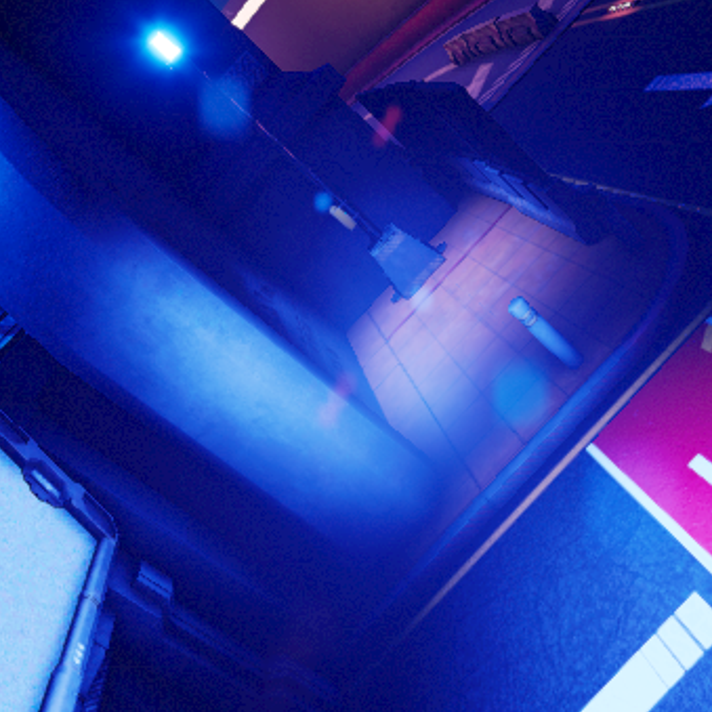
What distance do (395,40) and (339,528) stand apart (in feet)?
108

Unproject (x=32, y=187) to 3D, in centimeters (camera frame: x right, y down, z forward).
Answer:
(-317, -168, 644)

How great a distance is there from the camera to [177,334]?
6.79m

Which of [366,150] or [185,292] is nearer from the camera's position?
[185,292]

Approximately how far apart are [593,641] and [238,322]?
14.1 feet

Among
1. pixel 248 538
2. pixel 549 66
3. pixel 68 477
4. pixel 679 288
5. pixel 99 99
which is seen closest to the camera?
pixel 68 477

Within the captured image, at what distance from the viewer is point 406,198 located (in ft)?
43.2

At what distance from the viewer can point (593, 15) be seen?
50.1 feet

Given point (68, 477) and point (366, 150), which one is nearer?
point (68, 477)

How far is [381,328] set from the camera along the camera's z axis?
12.7 m

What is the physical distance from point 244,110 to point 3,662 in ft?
30.0

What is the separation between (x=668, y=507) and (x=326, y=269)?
342 inches

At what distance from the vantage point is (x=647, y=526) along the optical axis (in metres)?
6.01

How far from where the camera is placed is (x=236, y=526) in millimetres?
8820

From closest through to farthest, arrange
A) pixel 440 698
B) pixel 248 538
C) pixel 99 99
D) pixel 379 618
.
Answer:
1. pixel 440 698
2. pixel 379 618
3. pixel 248 538
4. pixel 99 99

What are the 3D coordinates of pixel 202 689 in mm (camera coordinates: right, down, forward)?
(-1460, 3091, 7082)

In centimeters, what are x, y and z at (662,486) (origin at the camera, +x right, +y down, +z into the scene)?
(268, 108, 612)

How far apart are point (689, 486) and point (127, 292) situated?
5.37 meters

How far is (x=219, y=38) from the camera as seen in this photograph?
11.9 metres

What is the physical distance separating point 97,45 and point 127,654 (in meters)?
10.0

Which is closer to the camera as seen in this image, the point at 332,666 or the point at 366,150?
the point at 332,666

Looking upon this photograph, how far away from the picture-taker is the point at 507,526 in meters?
7.33

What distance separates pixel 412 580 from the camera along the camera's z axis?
7685 millimetres
